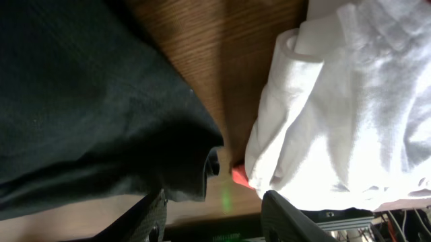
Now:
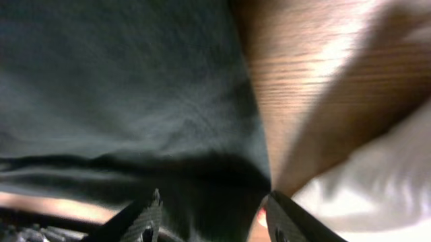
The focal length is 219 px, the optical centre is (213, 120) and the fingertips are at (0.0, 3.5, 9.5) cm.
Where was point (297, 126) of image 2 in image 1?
[217, 84]
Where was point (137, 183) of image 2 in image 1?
[118, 168]
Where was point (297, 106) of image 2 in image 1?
[209, 69]
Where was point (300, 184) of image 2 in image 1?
[248, 135]
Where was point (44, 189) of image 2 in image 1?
[43, 201]
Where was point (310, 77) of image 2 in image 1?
[205, 44]
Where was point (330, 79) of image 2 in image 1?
[218, 42]
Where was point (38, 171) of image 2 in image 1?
[34, 185]
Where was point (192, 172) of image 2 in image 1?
[155, 142]
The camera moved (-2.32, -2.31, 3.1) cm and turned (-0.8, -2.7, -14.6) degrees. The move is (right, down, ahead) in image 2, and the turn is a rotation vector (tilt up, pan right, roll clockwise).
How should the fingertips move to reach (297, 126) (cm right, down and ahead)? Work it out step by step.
Same point in image 1: (217, 84)
Lens distortion: small
Corrected for the turn = (217, 84) rotated by (0.8, 2.7, 14.6) degrees = (237, 84)
Disparity in x = 237 - 297 = -60 px
Pixels from centre = 237 - 213 = 24 px
Depth = (focal length * move right - pixels from centre * move ahead) / disparity = (219 * (-2.32) - 24 * 3.1) / (-60) = (-508.08 - 74.4) / (-60) = -582.48 / (-60) = 9.7 cm
Right of the camera = (x - centre x) * depth / focal length = (297 - 213) * 9.7 / 219 = 3.7 cm
Down from the camera = (y - centre y) * depth / focal length = (126 - 120) * 9.7 / 219 = 0.3 cm
From the fingertips = (right, down, depth) - fingertips = (3.7, 0.3, 9.7) - (0.0, 3.5, 9.5) = (3.7, -3.2, 0.2) cm
Would the fingertips close on that exact spot? no
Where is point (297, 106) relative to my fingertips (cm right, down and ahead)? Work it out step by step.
Same point in image 1: (209, 69)
Lens distortion: small
Corrected for the turn = (209, 69) rotated by (0.8, 2.7, 14.6) degrees = (233, 68)
Disparity in x = 233 - 297 = -64 px
Pixels from centre = 233 - 213 = 20 px
Depth = (focal length * move right - pixels from centre * move ahead) / disparity = (219 * (-2.32) - 20 * 3.1) / (-64) = (-508.08 - 62) / (-64) = -570.08 / (-64) = 8.9 cm
Right of the camera = (x - centre x) * depth / focal length = (297 - 213) * 8.9 / 219 = 3.4 cm
Down from the camera = (y - centre y) * depth / focal length = (106 - 120) * 8.9 / 219 = -0.6 cm
From the fingertips = (right, down, depth) - fingertips = (3.4, -0.6, 8.9) - (0.0, 3.5, 9.5) = (3.4, -4.1, -0.6) cm
Would the fingertips close on that exact spot? no
